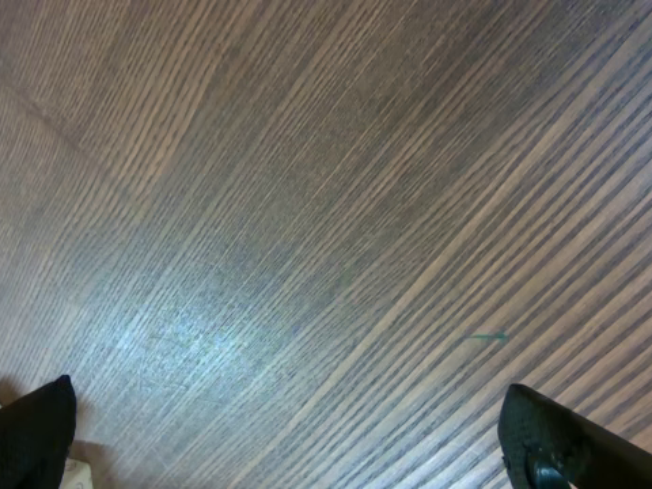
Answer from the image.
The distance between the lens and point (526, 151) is 17.0 centimeters.
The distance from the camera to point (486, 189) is 17.6 centimeters.
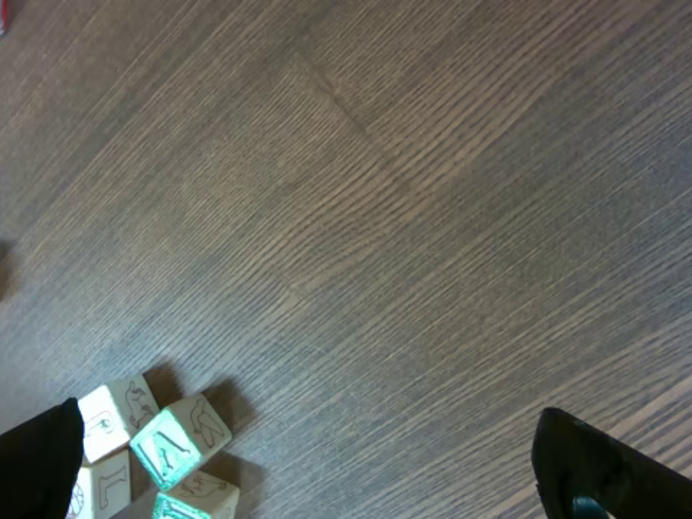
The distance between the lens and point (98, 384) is 25.5 centimeters.
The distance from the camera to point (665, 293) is 19.3 centimeters.
